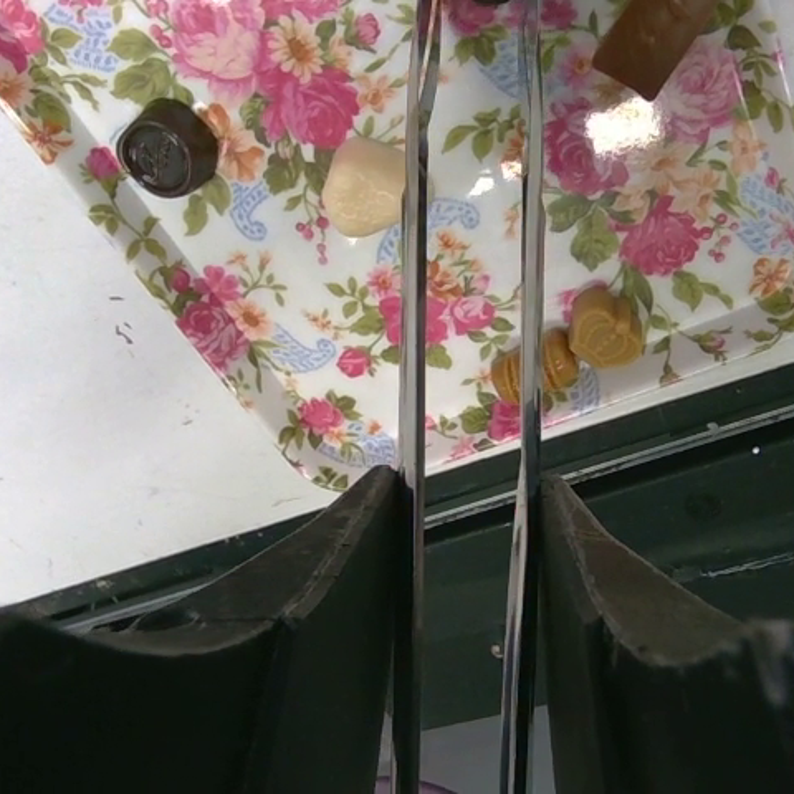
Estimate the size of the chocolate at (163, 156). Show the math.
Actual span ≈ 2.8 cm
Edge pixels: (138, 182), (201, 119)
Span in pixels = √((201 - 138)² + (182 - 119)²) = 89 px
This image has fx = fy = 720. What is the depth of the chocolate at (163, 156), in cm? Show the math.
Depth = focal length × actual span / span in pixels = 720 × 2.8 / 89 = 22.7 cm
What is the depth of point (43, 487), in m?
0.333
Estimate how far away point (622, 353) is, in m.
0.248
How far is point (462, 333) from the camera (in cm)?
26.6
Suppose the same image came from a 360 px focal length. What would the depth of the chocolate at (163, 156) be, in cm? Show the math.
Depth = focal length × actual span / span in pixels = 360 × 2.8 / 89 = 11.3 cm
